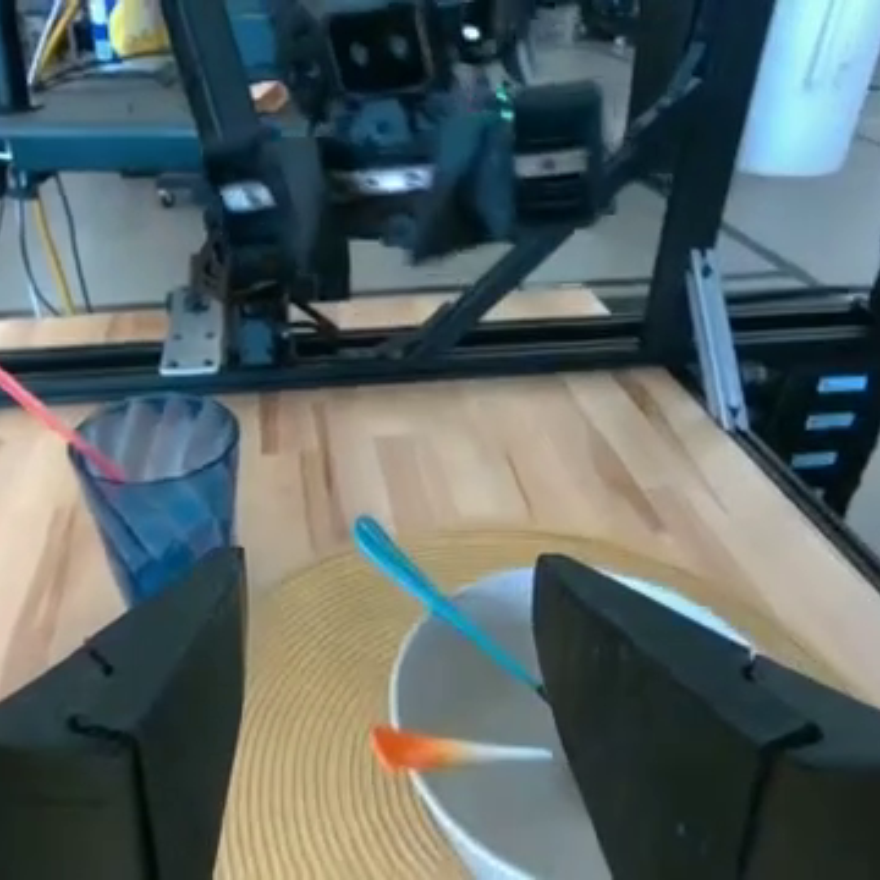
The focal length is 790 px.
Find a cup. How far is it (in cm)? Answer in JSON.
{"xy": [165, 436], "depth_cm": 45.2}
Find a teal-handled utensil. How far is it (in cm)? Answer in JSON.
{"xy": [507, 661], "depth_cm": 39.1}
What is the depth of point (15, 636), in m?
0.452
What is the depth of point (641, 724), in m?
0.077
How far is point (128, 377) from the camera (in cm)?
67.0
